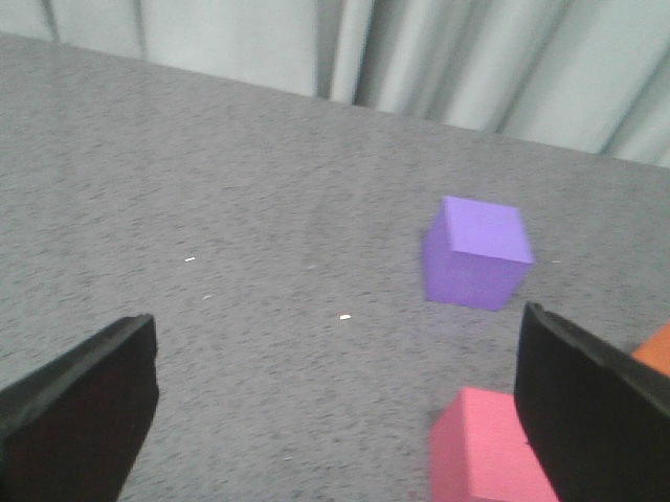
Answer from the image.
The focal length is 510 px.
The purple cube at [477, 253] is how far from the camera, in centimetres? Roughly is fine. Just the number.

37

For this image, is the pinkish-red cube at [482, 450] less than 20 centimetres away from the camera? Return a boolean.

false

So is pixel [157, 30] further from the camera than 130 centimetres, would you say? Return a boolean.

false

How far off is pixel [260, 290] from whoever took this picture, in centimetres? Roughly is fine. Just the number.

39

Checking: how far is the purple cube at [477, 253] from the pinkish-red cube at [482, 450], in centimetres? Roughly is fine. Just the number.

14

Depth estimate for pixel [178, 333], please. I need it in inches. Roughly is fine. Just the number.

14

